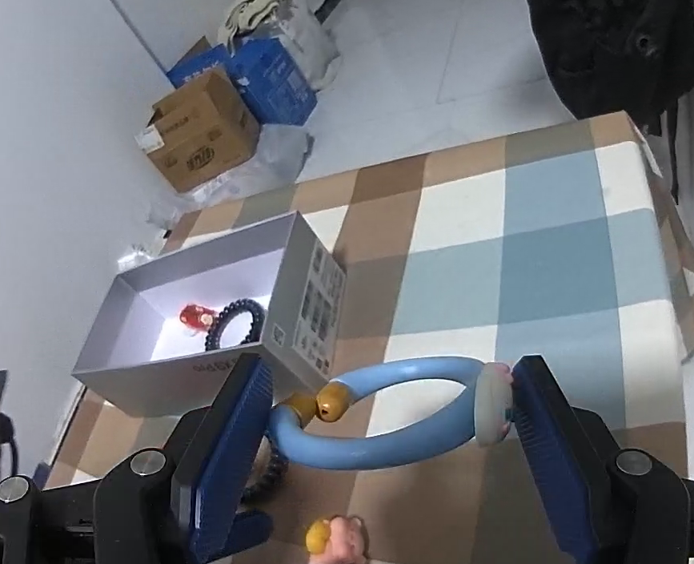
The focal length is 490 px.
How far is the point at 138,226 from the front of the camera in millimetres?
1262

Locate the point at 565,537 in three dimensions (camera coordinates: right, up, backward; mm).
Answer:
(35, -44, -69)

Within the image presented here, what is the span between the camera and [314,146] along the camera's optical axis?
137.8cm

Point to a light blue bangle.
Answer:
[381,453]

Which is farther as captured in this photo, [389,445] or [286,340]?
[286,340]

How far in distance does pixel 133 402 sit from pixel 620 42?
1.609 ft

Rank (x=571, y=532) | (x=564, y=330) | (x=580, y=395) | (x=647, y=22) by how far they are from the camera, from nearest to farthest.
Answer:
(x=571, y=532), (x=580, y=395), (x=564, y=330), (x=647, y=22)

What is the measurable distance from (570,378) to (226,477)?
17.3 centimetres

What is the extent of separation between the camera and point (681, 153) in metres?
0.56

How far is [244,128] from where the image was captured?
47.99 inches

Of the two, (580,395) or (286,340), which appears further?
(286,340)

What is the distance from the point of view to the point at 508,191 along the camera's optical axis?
301 mm

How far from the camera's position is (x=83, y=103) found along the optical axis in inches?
43.62

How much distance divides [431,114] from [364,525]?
3.747ft

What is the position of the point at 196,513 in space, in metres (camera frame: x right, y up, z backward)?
(-0.025, -0.037, -0.071)

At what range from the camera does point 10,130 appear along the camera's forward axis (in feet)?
3.06

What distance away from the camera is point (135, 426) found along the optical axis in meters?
0.34

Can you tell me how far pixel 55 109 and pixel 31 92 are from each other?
0.08 meters
